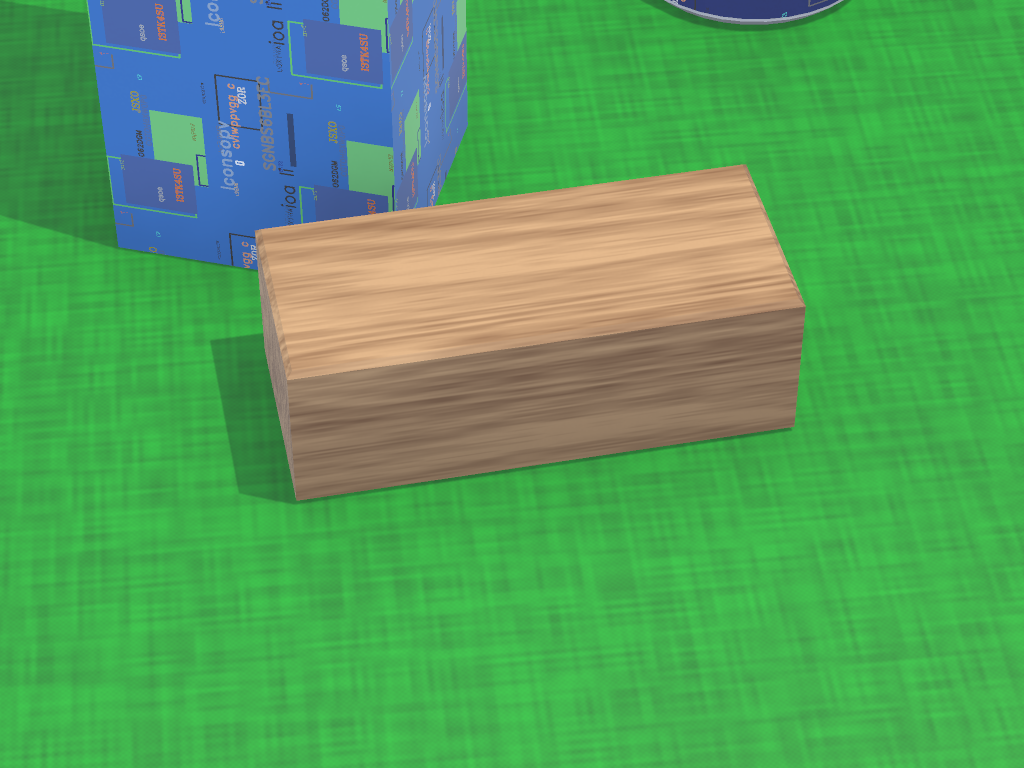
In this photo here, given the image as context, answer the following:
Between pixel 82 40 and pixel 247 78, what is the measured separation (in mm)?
132

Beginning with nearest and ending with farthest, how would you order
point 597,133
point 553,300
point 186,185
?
1. point 553,300
2. point 186,185
3. point 597,133

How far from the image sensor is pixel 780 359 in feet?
2.190

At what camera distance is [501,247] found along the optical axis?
670 mm

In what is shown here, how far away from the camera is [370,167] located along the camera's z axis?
69.4cm

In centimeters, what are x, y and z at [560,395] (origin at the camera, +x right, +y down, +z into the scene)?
(1.1, 0.3, 66.1)

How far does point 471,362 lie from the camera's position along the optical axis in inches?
25.48

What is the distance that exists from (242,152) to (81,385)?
7.0 cm

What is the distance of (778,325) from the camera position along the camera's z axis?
0.659m

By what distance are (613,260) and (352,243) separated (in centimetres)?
6.2

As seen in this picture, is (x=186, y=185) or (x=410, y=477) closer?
(x=410, y=477)

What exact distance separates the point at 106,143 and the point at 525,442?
0.136 metres

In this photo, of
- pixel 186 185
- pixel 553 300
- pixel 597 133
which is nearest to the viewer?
pixel 553 300

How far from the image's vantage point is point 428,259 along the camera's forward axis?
2.188 feet

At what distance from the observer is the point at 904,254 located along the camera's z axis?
2.403 feet

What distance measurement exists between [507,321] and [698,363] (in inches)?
1.87

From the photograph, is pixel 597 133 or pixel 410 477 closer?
pixel 410 477

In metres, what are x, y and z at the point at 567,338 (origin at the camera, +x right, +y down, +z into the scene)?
(0.013, -0.010, 0.649)

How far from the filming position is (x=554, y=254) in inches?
26.31

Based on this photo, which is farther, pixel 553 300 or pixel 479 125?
pixel 479 125

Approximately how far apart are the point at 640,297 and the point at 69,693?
0.160m

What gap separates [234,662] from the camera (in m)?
0.632

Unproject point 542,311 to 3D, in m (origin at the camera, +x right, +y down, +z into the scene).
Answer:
(0.007, -0.017, 0.654)
